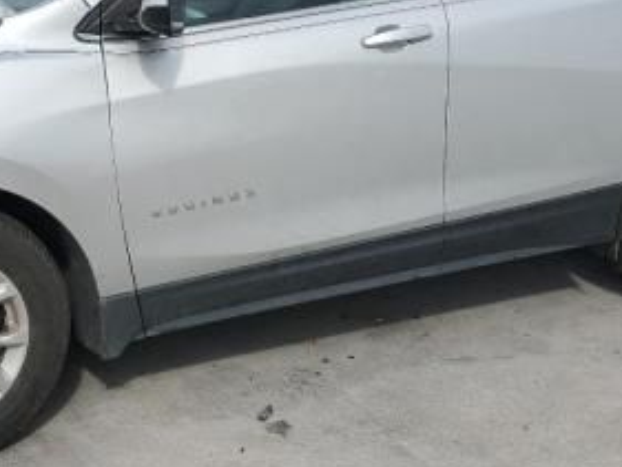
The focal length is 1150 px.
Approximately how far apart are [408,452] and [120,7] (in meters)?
1.61

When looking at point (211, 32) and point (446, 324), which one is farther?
point (446, 324)

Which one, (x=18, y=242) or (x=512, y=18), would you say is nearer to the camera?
(x=18, y=242)

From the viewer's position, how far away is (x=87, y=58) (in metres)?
3.32

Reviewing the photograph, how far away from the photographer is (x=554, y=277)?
16.6 ft

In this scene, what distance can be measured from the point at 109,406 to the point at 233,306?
55cm

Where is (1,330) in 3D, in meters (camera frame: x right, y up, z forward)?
(-0.93, -0.29, 3.38)

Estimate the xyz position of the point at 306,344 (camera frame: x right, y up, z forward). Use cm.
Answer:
(-2, -41, 430)

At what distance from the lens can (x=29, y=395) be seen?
341 cm

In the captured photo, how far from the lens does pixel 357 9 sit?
3737 millimetres

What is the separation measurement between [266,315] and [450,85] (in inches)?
48.5

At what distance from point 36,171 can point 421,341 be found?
68.8 inches

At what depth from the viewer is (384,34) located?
372cm

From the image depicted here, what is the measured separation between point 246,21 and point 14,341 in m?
1.21

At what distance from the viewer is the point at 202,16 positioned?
3514mm

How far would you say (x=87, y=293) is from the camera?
137 inches

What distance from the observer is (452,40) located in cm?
385

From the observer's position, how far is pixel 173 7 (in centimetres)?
339

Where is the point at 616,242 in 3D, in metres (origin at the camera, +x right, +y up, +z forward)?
(1.18, -0.03, 4.57)

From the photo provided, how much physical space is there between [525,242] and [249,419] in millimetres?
1242
